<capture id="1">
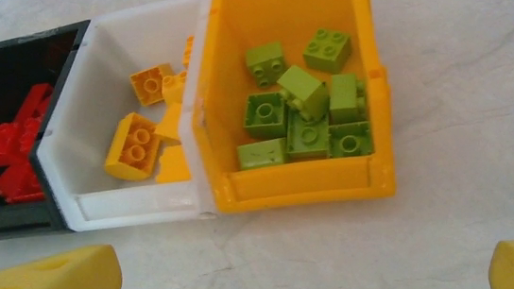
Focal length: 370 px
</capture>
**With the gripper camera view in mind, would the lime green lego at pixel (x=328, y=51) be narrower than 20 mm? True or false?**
False.

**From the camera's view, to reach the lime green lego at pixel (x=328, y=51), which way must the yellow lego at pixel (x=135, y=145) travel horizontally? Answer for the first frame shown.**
Right.

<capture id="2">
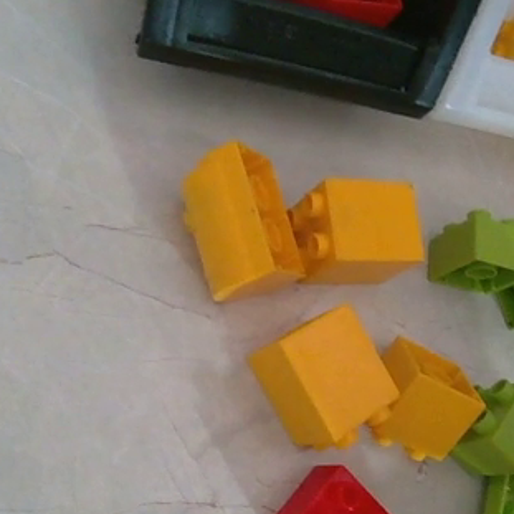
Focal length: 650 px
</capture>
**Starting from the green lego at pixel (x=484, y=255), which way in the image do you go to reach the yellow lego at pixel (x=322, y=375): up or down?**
Down.

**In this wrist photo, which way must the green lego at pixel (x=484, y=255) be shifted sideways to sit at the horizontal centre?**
Left.

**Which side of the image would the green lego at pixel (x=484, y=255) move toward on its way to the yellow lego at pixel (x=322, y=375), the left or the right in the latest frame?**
Left.

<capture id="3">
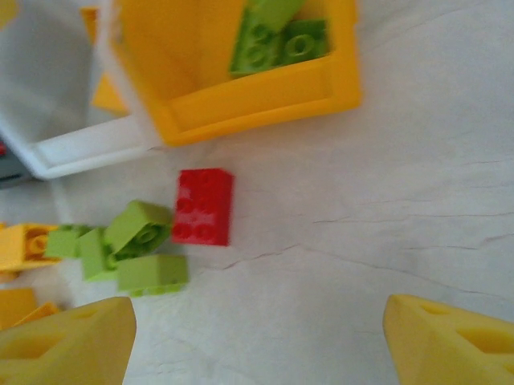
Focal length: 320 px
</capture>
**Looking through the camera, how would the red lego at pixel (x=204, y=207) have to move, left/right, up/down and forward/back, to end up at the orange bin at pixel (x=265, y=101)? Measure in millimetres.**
Right by 36 mm, then up by 58 mm, then back by 23 mm.

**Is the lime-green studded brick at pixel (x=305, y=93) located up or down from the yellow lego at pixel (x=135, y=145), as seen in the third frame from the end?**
Up.

